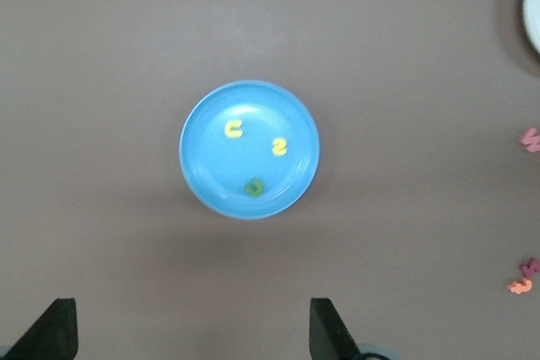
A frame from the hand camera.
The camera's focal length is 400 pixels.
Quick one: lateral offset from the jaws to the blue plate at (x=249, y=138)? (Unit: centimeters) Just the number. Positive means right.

5.3

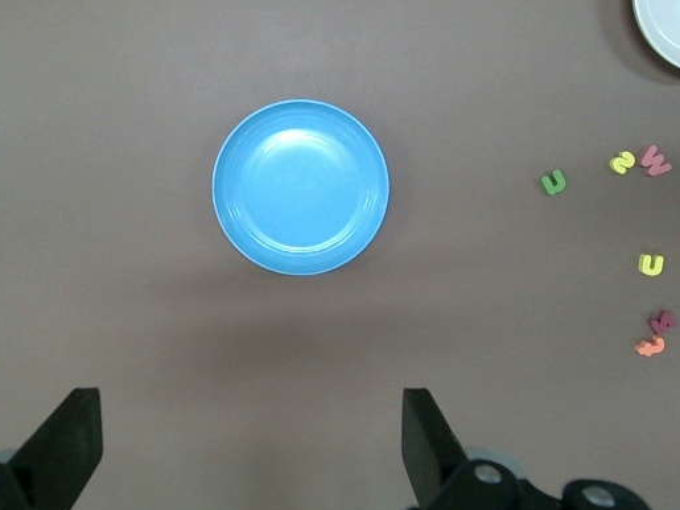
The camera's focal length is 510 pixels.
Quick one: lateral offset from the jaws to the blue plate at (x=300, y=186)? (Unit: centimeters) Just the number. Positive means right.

2.7

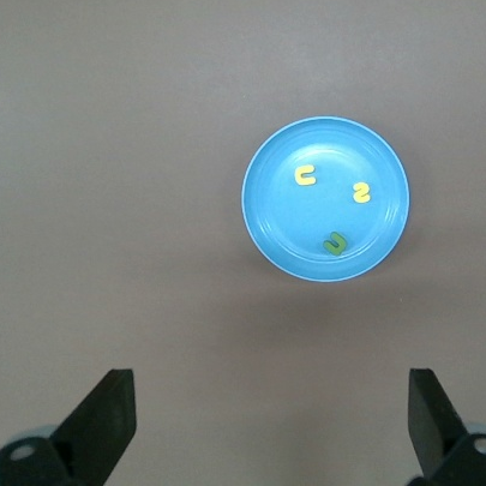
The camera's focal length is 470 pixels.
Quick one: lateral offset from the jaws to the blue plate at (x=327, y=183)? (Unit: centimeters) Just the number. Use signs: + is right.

3.9

